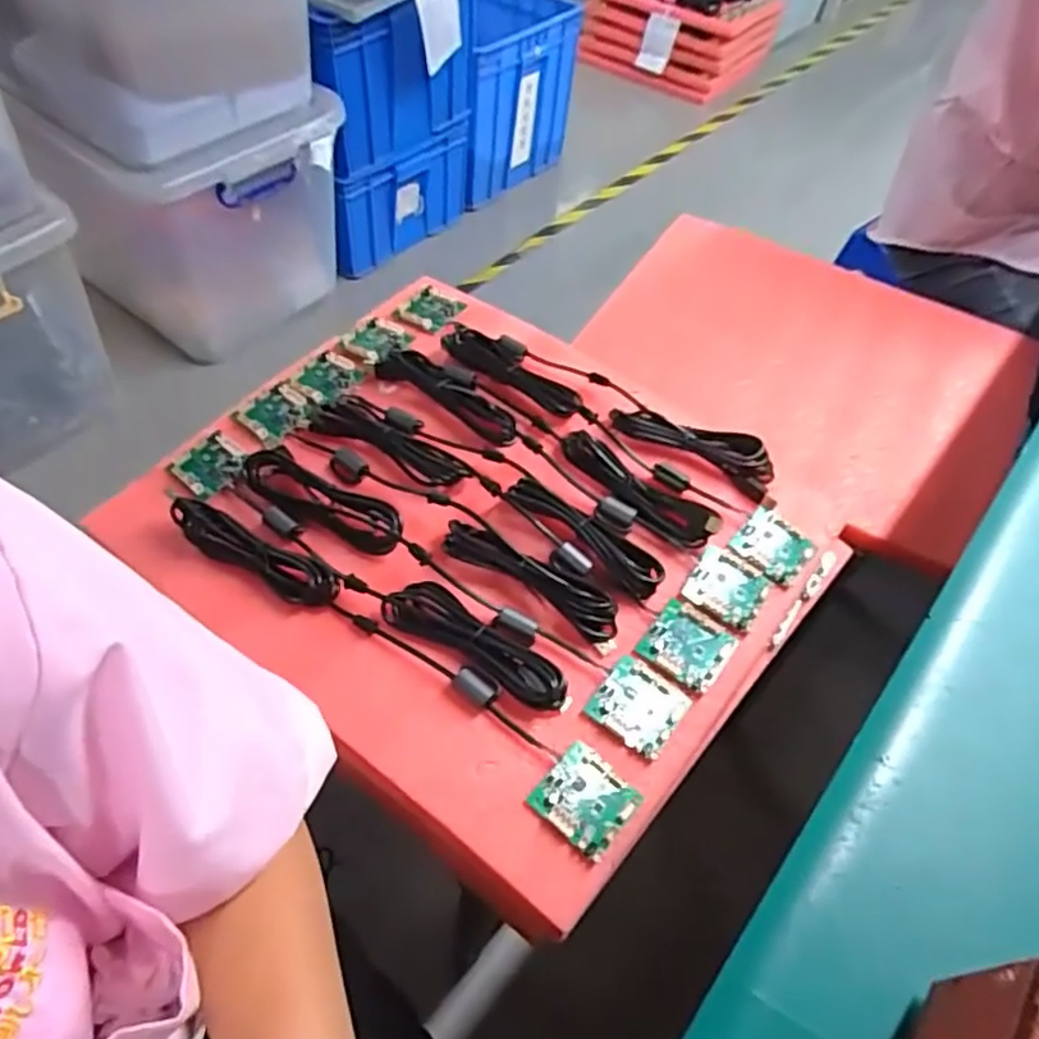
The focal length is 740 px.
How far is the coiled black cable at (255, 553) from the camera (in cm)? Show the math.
Edges: (170, 512), (336, 599)
Physical size ≈ 14.5 cm
Apparent size = √((336 − 170)² + (599 − 512)²) = 187 px
Distance from the camera = focal length × physical size ÷ apparent size = 740 × 14.5 ÷ 187 = 57.4 cm
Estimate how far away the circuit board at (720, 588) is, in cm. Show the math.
Edges: (693, 567), (759, 610)
Physical size ≈ 6.2 cm
Apparent size = √((759 − 693)² + (610 − 567)²) = 79 px
Distance from the camera = focal length × physical size ÷ apparent size = 740 × 6.2 ÷ 79 = 58.1 cm
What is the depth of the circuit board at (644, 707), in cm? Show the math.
Edges: (599, 684), (670, 736)
Physical size ≈ 6.3 cm
Apparent size = √((670 − 599)² + (736 − 684)²) = 88 px
Distance from the camera = focal length × physical size ÷ apparent size = 740 × 6.3 ÷ 88 = 53.0 cm
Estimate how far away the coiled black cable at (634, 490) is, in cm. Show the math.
Edges: (560, 444), (708, 538)
Physical size ≈ 14.6 cm
Apparent size = √((708 − 560)² + (538 − 444)²) = 175 px
Distance from the camera = focal length × physical size ÷ apparent size = 740 × 14.6 ÷ 175 = 61.7 cm
